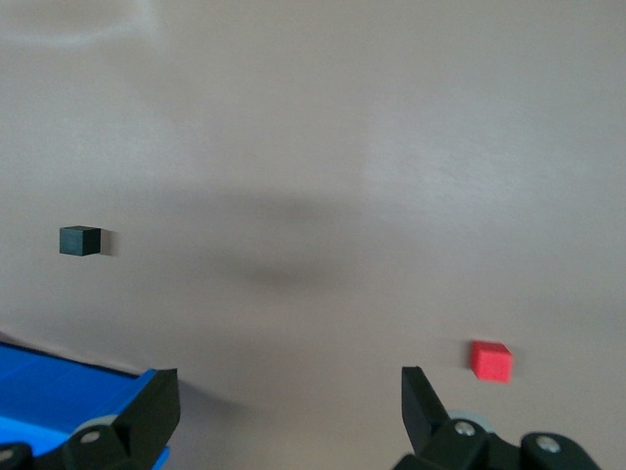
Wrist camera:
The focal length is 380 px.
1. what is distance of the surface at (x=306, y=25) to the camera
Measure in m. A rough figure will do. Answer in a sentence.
It's roughly 0.45 metres from the lens.
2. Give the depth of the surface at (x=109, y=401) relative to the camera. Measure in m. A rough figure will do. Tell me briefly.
Depth: 0.47 metres.
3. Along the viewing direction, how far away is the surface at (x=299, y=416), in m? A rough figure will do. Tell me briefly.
Estimated at 0.52 metres.
